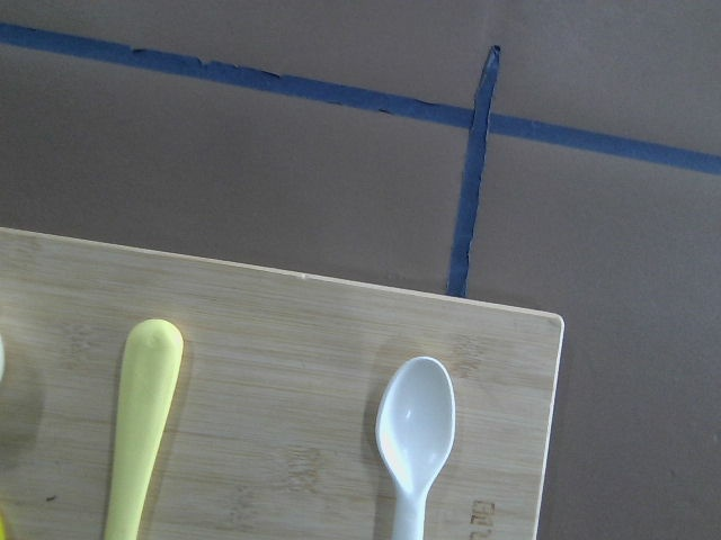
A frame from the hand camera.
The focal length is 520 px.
From the viewpoint of this photo, pixel x=679, y=408 is 257mm away.
Depth-wise, of pixel x=706, y=42 and pixel x=379, y=448, the nearer is pixel x=379, y=448.
Measured from the camera, pixel x=33, y=413 is 214mm away.
